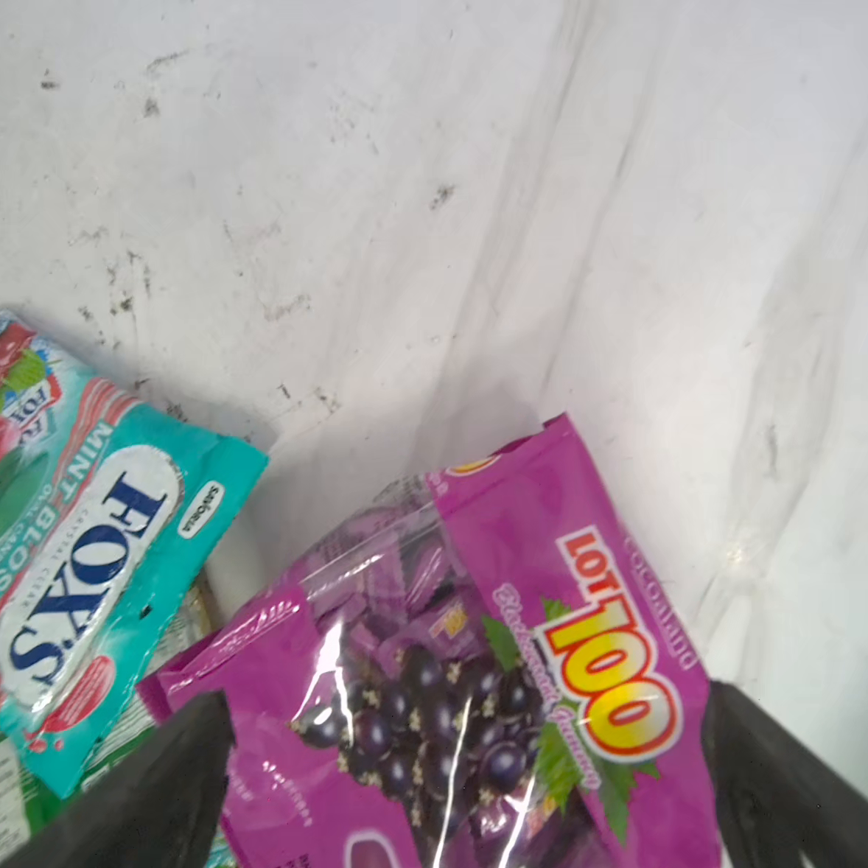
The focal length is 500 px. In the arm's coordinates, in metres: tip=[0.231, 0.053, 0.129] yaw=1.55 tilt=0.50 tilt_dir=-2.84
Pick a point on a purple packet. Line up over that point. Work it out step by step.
Purple packet: at (450, 612)
Spot straight below the gripper: (487, 601)
Offset right in the image ≈ -0.012 m
Offset up in the image ≈ -0.003 m
Image right, in the arm's axes = (cos(yaw), sin(yaw)) = (cos(1.55), sin(1.55)) = (0.021, 1.000)
Image up, in the arm's axes = (-sin(yaw), cos(yaw)) = (-1.000, 0.021)
Move = offset right * image right + offset up * image up = -0.012 * (0.021, 1.000) + (-0.003) * (-1.000, 0.021) = (0.003, -0.012) m
New position = tip + move = (0.231, 0.053) + (0.003, -0.012) = (0.234, 0.041) m
Length of the move = sqrt(0.003^2 + (-0.012)^2) = 0.012 m
Lined up already (within 0.02 m)? 0.012 < 0.02, so yes
